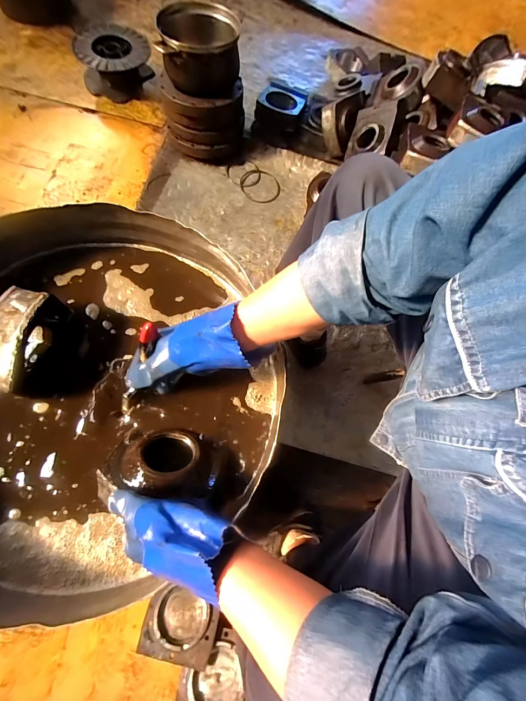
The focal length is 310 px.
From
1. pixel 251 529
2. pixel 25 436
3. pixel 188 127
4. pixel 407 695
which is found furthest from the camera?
pixel 188 127

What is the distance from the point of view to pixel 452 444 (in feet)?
0.824

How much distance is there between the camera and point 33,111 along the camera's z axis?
3.689 ft

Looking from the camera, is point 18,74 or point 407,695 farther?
point 18,74

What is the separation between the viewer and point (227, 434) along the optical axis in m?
0.503

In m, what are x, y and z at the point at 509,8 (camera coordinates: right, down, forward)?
(1.048, -1.444, 1.367)

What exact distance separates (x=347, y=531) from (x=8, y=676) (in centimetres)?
77.9

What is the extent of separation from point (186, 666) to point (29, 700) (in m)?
0.337

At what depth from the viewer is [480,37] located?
1412mm

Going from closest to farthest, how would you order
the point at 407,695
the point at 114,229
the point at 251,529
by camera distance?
the point at 407,695, the point at 114,229, the point at 251,529

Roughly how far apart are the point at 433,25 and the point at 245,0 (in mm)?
827

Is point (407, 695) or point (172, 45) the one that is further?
point (172, 45)

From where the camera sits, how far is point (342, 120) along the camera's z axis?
1.037 metres

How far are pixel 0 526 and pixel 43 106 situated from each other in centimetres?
136.6

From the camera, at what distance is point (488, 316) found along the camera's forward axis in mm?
208

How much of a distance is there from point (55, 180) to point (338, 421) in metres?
1.164

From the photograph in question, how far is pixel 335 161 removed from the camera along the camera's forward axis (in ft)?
3.703

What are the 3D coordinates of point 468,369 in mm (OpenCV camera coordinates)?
(157, 16, 233)

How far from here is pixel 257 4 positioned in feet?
4.236

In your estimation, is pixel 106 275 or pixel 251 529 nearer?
pixel 106 275

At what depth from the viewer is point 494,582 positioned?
0.198 metres

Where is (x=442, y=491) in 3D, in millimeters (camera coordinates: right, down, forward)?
(165, 131, 273)

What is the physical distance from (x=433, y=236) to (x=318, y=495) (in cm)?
69.9
